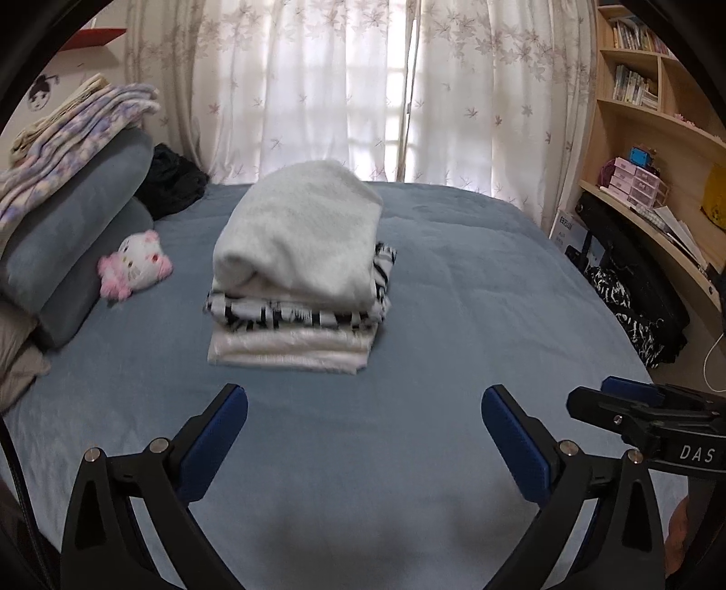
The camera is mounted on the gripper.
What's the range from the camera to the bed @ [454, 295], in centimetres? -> ~61.2 centimetres.
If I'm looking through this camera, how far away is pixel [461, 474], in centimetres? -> ~31.0 centimetres.
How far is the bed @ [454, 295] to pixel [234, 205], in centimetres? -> ~86.5 centimetres.
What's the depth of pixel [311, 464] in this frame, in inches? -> ~12.6 inches.
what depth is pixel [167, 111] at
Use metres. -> ~0.870 metres.
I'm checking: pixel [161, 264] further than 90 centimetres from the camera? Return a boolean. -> False
